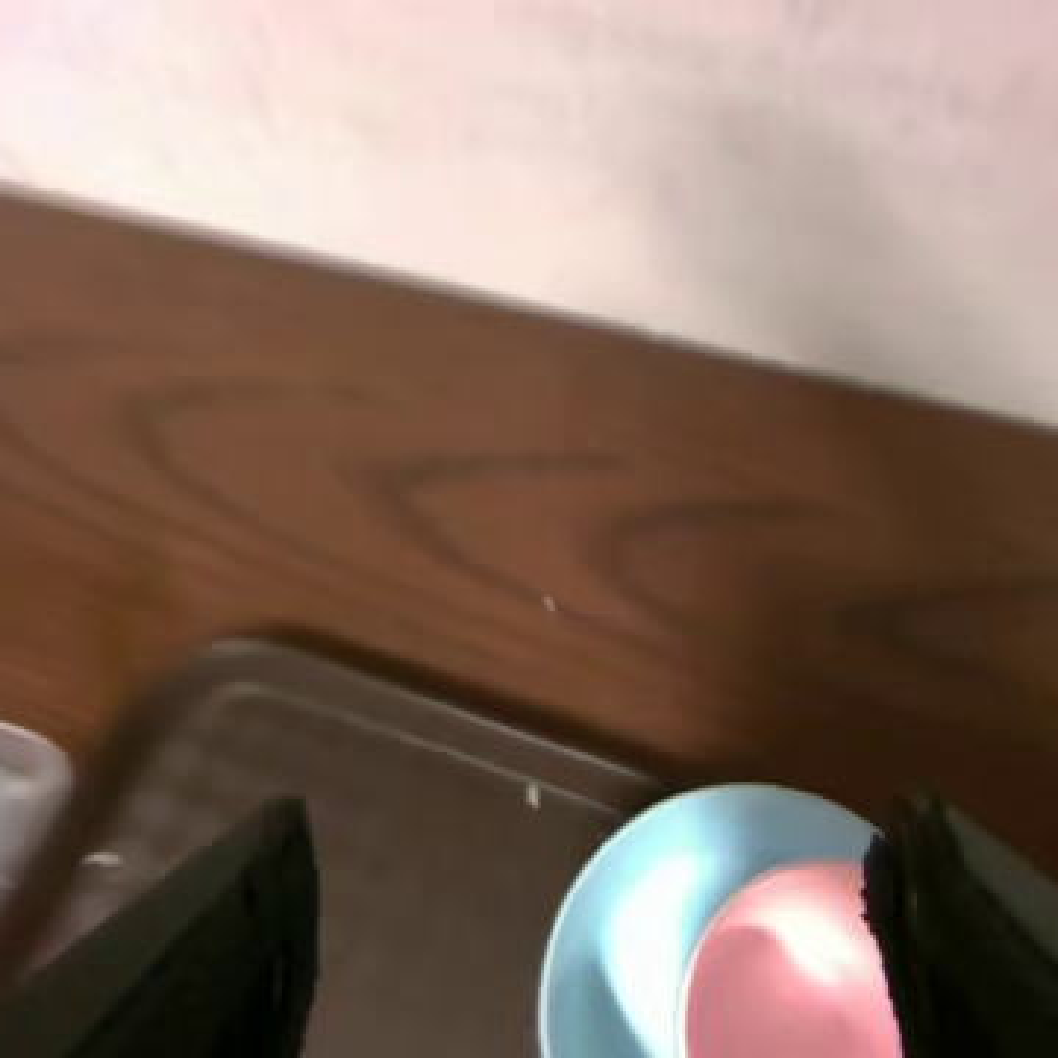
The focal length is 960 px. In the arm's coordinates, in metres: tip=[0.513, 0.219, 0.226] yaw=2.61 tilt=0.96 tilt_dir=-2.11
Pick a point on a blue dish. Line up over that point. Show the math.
Blue dish: at (727, 833)
Spot straight below the gripper: (576, 1005)
Error right in the picture ≈ 0.045 m
Error up in the picture ≈ 0.046 m
Picture right, in the arm's axes = (cos(yaw), sin(yaw)) = (cos(2.61), sin(2.61)) = (-0.862, 0.507)
Picture up, in the arm's axes = (-sin(yaw), cos(yaw)) = (-0.507, -0.862)
Move = error right * picture right + error up * picture up = 0.045 * (-0.862, 0.507) + 0.046 * (-0.507, -0.862) = (-0.062, -0.017) m
Goal = tip + move = (0.513, 0.219) + (-0.062, -0.017) = (0.451, 0.202) m
Distance to move = sqrt((-0.062)^2 + (-0.017)^2) = 0.064 m
Lined up before the move (within 0.02 m)? 0.064 >= 0.02, so no
